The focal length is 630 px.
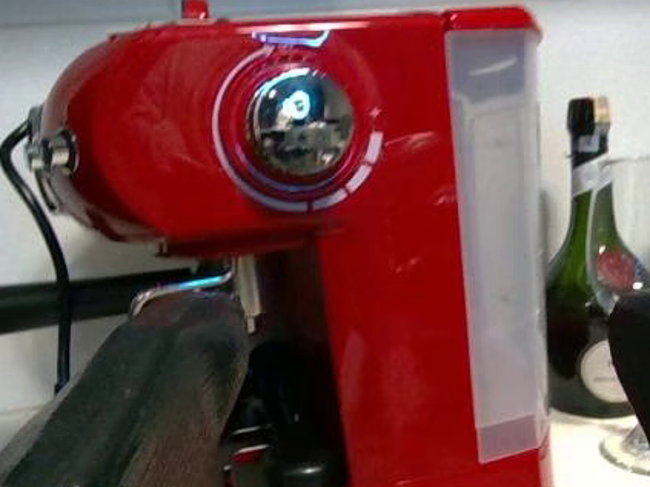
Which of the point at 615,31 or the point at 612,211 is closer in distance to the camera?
the point at 612,211

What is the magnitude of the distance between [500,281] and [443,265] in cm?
3.4

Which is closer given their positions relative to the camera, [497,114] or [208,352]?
[208,352]

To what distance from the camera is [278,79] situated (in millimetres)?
259

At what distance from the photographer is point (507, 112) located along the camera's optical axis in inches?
11.42

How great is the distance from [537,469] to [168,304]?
27.9 centimetres

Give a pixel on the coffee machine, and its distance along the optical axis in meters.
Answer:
(344,268), 0.283 meters

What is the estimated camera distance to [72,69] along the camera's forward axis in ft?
0.938

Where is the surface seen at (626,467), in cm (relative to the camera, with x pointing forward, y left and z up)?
(36.8, -18.6, -13.9)

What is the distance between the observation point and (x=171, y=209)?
0.264m

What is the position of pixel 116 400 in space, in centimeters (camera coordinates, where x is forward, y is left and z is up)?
(6.6, 2.1, -1.6)

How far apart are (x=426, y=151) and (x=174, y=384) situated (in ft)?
0.738

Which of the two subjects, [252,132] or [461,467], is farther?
[461,467]

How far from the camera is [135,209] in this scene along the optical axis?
10.37 inches

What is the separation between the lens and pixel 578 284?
1.411 ft

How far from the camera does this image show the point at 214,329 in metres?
0.086

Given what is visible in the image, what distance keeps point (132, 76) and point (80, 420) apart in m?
0.219

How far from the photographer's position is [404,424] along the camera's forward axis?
11.59 inches
